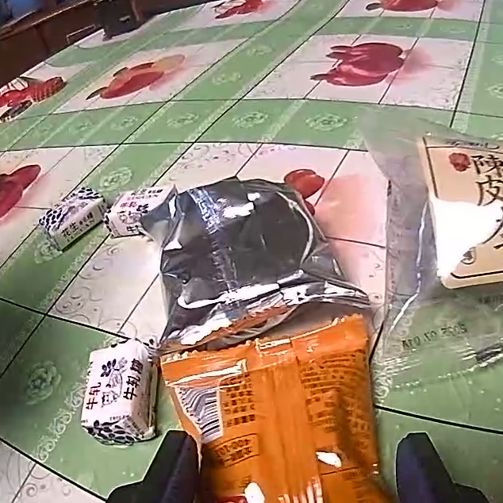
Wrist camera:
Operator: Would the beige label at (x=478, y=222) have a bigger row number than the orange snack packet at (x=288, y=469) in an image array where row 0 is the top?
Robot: No.
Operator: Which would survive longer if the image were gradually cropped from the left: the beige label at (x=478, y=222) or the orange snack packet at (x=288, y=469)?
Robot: The beige label.
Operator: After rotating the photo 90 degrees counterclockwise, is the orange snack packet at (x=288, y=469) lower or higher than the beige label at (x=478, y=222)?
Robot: Lower.
